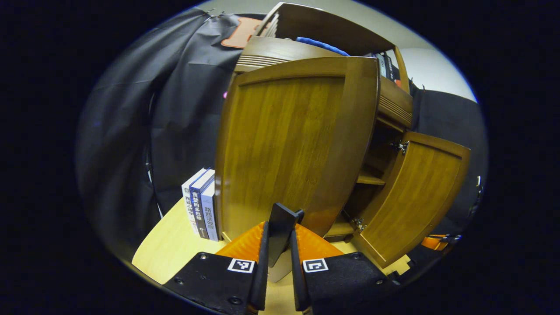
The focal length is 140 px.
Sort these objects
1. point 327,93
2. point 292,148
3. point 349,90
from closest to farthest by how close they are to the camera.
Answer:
point 349,90 → point 327,93 → point 292,148

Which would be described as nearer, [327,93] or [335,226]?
[327,93]

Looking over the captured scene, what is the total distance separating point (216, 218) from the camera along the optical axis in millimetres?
370

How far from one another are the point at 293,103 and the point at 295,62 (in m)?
0.066

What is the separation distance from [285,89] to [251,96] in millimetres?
83

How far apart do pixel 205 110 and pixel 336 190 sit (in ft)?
2.194

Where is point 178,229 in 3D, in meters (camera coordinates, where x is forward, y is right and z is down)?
(0.377, -0.404, 0.322)

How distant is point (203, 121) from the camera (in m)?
0.579

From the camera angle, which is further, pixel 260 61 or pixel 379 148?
pixel 379 148

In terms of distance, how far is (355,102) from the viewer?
0.308 feet

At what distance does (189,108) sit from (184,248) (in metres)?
0.644

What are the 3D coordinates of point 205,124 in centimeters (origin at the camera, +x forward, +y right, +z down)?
(59.3, -35.8, -18.9)

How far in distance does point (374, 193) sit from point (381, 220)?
12.9 cm

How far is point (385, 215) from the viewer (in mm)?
347

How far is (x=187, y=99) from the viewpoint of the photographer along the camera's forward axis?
470mm

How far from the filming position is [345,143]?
0.107 m

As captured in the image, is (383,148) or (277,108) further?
(383,148)

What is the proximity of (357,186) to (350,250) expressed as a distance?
0.366 metres

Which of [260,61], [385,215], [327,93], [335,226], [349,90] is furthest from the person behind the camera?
[335,226]

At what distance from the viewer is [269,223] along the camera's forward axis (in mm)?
131

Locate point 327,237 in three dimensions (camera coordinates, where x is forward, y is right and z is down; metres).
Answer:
(0.529, 0.224, 0.420)

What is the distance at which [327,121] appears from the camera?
0.411 ft

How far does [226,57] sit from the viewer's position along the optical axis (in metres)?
0.493
